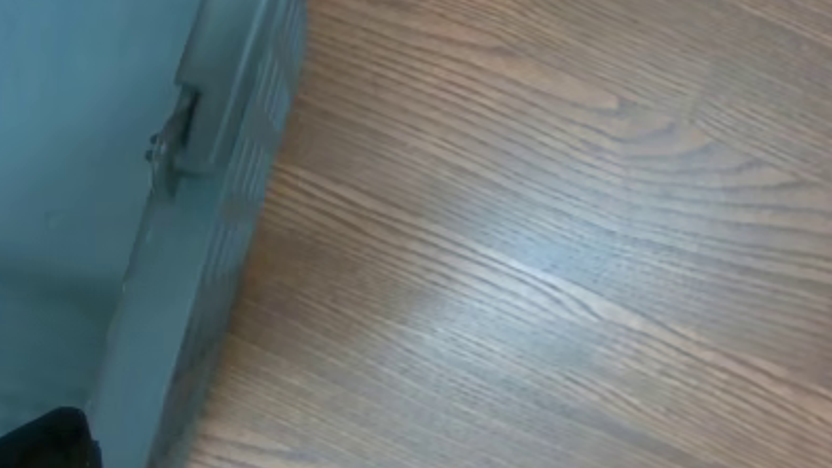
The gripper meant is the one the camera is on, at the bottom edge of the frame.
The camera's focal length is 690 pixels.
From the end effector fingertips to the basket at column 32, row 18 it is 0.419 meters.
